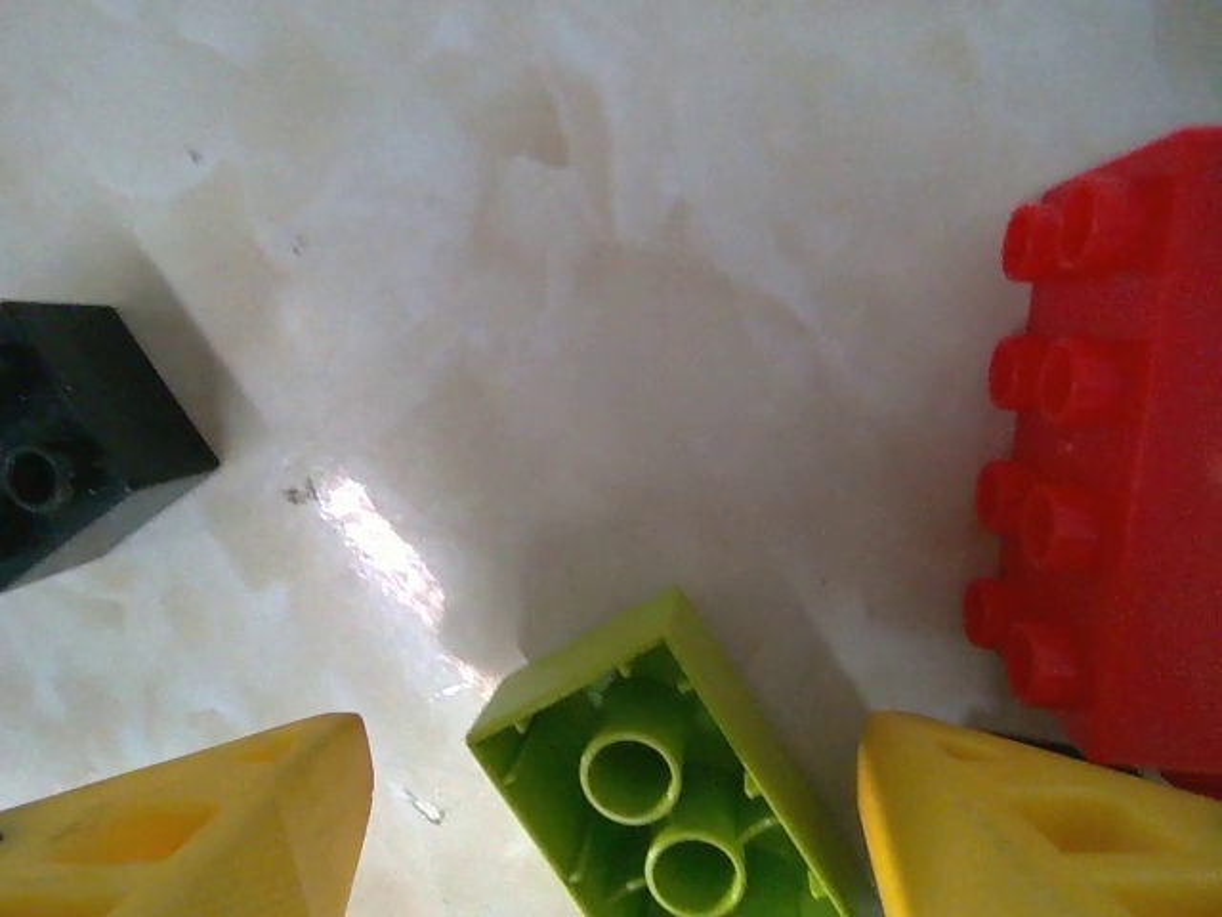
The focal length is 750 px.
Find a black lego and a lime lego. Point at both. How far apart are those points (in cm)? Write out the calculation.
Black lego: pixel (77, 461), depth ≈ 10.3 cm
Lime lego: pixel (659, 774), depth ≈ 10.4 cm
Gap across the image ≈ 9.2 cm
Depth gap = 10.4 - 10.3 = 0.1 cm
Total distance = √(gap across the image² + depth gap²) = √(9.2² + 0.1²) = 9.2 cm
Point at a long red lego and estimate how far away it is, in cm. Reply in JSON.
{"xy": [1108, 461], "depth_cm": 7.7}
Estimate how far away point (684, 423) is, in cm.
11.0
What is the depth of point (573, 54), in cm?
10.3
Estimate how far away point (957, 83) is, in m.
0.097
